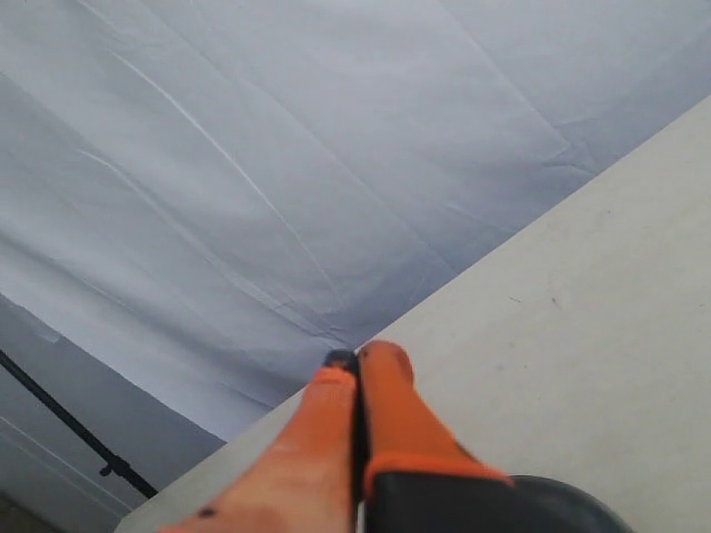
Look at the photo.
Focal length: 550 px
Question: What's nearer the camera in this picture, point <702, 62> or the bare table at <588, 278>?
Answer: the bare table at <588, 278>

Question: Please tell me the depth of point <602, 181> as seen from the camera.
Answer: ~62.6 cm

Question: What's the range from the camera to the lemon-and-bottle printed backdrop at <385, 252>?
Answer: The camera can't see the lemon-and-bottle printed backdrop from here.

